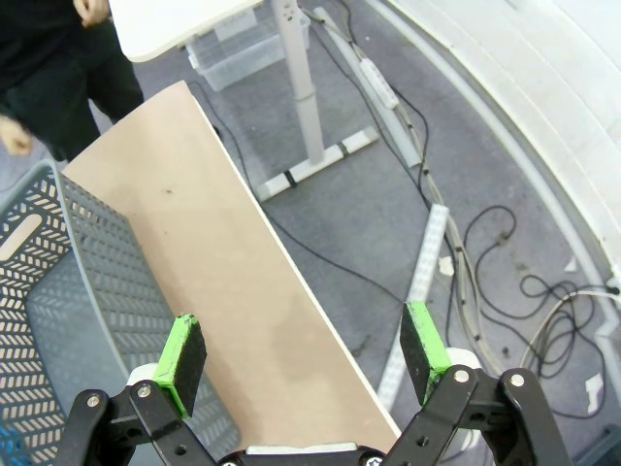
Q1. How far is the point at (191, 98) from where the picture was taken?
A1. around 0.38 m

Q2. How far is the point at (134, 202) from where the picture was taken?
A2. around 0.36 m

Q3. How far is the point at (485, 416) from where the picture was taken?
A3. around 0.08 m

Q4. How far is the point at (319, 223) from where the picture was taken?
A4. around 1.25 m

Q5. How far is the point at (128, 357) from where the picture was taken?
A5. around 0.20 m

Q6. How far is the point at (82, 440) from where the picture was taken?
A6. around 0.06 m

